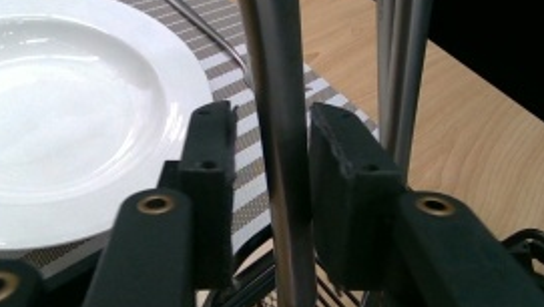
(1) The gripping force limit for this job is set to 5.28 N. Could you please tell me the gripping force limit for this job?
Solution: 5.28 N
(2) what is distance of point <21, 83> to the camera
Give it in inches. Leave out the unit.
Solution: 10.9
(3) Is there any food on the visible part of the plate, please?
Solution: No, the visible part of the plate is empty.
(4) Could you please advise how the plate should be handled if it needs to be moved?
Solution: Gently, by its rim, keeping it level.
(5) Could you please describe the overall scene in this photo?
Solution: Two black gripper fingers are positioned around an upright metal rod or handle, with another metal piece standing just behind it. To the left, a shiny round plate rests on a striped mat on a light wood surface. Some black wire-like parts are visible near the bottom.
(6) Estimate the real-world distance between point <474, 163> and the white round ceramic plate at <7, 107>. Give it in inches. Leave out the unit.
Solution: 14.2
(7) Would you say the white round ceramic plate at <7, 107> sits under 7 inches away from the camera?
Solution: No.
